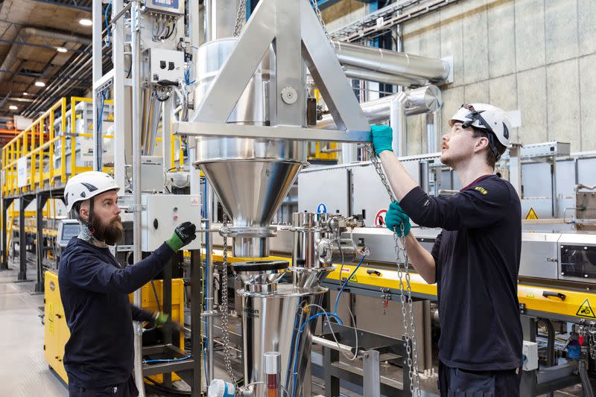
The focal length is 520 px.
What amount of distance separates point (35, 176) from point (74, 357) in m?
6.52

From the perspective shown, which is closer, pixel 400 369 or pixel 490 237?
pixel 490 237

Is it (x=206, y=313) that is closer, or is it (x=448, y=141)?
(x=448, y=141)

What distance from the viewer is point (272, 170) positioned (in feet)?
5.99

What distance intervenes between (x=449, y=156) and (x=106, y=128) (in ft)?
16.7

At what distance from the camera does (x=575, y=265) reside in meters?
2.65

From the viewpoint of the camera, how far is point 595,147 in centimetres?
606

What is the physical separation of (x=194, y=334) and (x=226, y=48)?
2.29m

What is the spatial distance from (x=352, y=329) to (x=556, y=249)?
46.1 inches

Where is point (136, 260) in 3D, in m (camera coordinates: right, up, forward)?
(-0.91, -0.35, 2.92)

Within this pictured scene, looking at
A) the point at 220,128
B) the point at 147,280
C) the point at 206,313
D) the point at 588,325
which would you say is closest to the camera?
the point at 220,128

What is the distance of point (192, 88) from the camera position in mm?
2207

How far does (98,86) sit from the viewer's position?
3.70m

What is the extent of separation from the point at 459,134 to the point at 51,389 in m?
3.74

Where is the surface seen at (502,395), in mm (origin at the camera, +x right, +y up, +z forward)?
(621, -597, 1567)

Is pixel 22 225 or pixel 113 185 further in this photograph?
pixel 22 225

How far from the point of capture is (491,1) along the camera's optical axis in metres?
7.05

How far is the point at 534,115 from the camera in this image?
667 cm

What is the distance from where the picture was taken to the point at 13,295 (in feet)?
25.9

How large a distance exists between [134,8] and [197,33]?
0.62 m

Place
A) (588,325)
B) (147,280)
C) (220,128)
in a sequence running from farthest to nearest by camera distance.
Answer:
(588,325) → (147,280) → (220,128)

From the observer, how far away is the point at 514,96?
22.5 feet

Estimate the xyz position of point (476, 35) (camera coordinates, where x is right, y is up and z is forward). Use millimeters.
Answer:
(2509, 2294, 7262)
